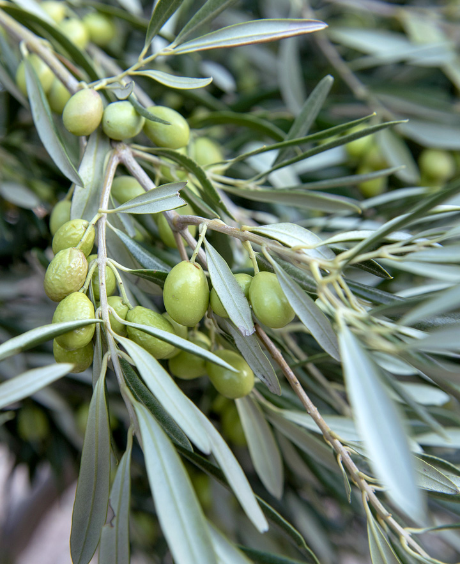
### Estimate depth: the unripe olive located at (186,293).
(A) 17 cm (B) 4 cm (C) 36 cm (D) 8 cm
(A)

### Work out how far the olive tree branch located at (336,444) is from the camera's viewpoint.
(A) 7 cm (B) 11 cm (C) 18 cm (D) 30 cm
(C)

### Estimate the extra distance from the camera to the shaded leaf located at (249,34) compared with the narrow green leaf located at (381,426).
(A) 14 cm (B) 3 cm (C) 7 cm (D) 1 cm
(C)

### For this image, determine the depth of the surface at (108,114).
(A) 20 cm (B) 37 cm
(A)

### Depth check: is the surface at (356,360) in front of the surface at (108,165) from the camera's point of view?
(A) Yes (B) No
(A)

